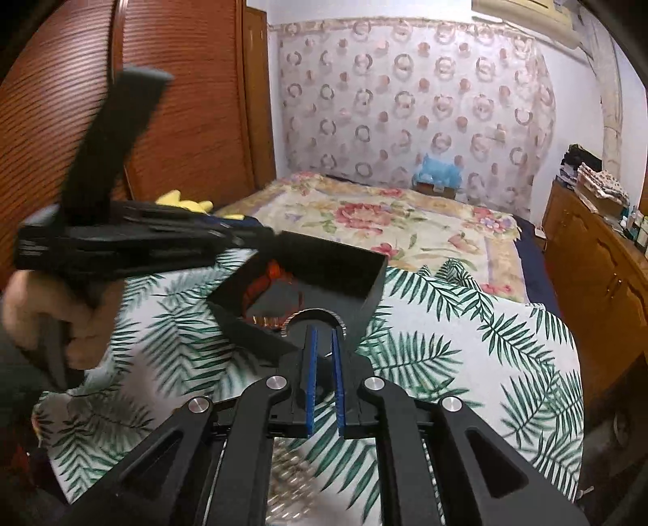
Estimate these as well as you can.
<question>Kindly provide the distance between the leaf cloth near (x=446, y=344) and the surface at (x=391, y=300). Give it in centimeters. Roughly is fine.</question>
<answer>8 centimeters</answer>
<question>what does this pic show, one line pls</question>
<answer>A gripper with blue-edged tips pointed at an open black box on a bed in a bedroom, with a hand holding a second black device on the left.</answer>
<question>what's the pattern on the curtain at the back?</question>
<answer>rings and round dots</answer>
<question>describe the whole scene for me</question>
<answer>A bedroom seen from a gripper camera, with a bed covered in a green leaf print cloth and a floral cloth further back. An open black box with a ring-shaped item and some red things sits on the bed, and a hand holds another black device on the left. There's wooden furniture on both sides and a patterned curtain on the far wall.</answer>
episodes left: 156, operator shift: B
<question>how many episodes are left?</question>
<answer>There are 156 episodes left.</answer>
